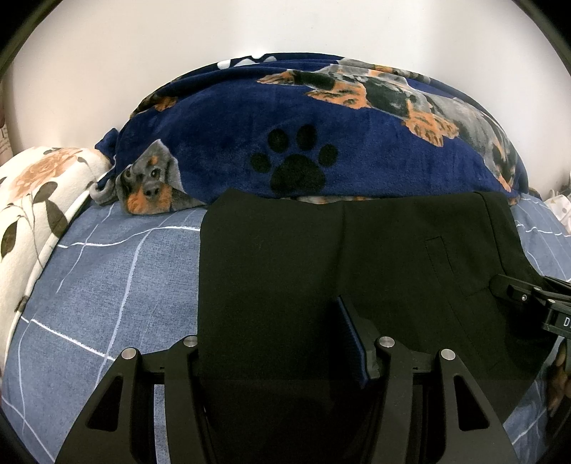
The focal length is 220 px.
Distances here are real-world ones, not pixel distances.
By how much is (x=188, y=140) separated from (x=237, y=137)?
51mm

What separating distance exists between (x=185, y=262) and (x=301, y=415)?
0.141m

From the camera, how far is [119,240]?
0.184m

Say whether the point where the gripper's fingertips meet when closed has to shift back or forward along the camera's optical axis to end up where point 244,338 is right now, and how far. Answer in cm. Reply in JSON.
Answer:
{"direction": "back", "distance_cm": 3.4}

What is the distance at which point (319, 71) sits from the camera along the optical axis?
22.5 cm

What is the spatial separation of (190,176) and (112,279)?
0.124m

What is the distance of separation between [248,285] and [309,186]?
11.8 cm

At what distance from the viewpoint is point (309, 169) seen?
0.191 metres

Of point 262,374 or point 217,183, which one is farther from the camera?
point 217,183

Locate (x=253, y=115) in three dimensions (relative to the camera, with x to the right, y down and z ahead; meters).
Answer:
(-0.030, -0.117, 0.180)

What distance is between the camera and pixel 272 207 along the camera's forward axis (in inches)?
6.23

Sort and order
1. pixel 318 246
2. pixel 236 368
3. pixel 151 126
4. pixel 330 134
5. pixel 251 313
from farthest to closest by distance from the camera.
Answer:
pixel 151 126 → pixel 330 134 → pixel 318 246 → pixel 251 313 → pixel 236 368

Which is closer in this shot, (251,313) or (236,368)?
(236,368)

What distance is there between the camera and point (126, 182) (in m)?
0.207

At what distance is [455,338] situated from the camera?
10.1 centimetres

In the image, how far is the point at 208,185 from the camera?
19.6 centimetres

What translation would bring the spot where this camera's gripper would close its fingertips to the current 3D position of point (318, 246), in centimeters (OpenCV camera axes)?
(2.1, -3.2, 0.9)

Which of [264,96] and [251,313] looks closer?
[251,313]

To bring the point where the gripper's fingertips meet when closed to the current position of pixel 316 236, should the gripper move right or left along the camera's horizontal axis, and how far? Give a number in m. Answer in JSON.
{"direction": "right", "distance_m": 0.021}

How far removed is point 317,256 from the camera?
0.441 ft

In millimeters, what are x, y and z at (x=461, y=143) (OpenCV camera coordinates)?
(208, -116, 179)

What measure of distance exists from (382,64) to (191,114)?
0.312 meters

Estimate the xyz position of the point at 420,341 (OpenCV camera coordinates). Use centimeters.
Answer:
(8.3, 6.2, 10.7)

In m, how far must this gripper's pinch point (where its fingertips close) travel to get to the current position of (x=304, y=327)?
0.027

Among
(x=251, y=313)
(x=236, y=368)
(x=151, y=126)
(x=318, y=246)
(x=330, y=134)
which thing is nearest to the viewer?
(x=236, y=368)

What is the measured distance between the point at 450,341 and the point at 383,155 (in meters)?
0.170

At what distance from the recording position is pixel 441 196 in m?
0.157
